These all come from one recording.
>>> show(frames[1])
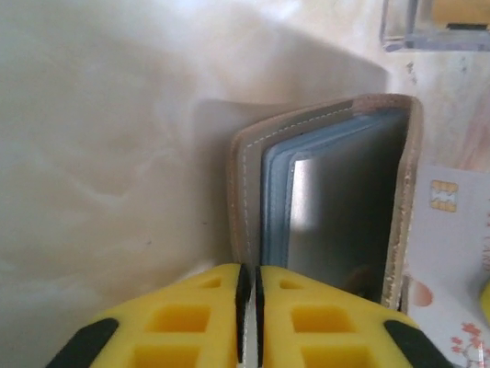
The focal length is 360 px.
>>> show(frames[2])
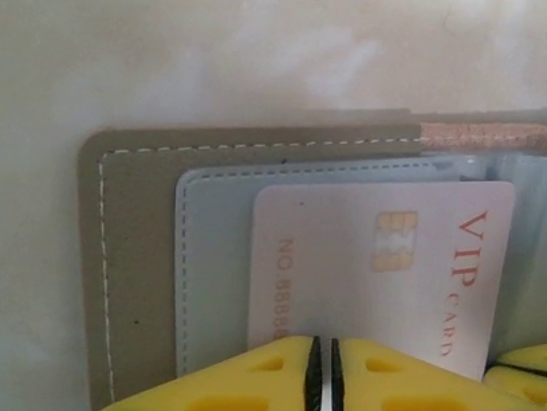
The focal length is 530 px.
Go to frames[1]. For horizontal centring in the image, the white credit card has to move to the left.
